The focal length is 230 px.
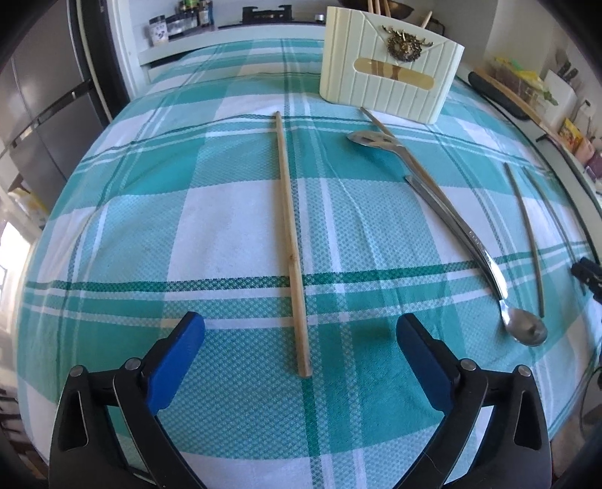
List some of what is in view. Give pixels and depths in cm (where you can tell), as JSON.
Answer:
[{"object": "long metal spoon", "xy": [452, 226], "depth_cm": 15.1}, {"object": "wooden chopstick", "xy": [292, 241], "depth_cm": 13.8}, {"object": "cream utensil holder", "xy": [392, 87], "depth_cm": 20.1}, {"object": "fridge", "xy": [38, 106]}]

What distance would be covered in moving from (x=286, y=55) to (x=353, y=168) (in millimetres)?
395

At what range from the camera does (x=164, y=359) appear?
6.9 centimetres

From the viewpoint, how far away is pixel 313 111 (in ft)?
0.726

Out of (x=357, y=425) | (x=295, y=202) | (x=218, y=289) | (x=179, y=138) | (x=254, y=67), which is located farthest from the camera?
(x=254, y=67)

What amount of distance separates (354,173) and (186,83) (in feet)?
1.112

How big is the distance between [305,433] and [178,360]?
0.068m

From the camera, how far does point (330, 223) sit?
147mm

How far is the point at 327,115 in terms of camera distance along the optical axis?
0.715ft

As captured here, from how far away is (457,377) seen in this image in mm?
57

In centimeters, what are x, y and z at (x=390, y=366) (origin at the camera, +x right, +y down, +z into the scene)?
(4.8, 6.1, 10.4)

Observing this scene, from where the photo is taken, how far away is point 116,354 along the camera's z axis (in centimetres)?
9.5

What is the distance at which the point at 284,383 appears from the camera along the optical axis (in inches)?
3.89

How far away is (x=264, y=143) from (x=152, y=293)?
149 mm

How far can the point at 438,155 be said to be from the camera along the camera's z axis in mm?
200

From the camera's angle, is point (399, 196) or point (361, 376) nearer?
point (361, 376)

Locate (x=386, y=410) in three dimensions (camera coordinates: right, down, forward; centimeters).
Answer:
(4.4, 8.2, 9.1)

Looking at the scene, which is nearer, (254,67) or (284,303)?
(284,303)
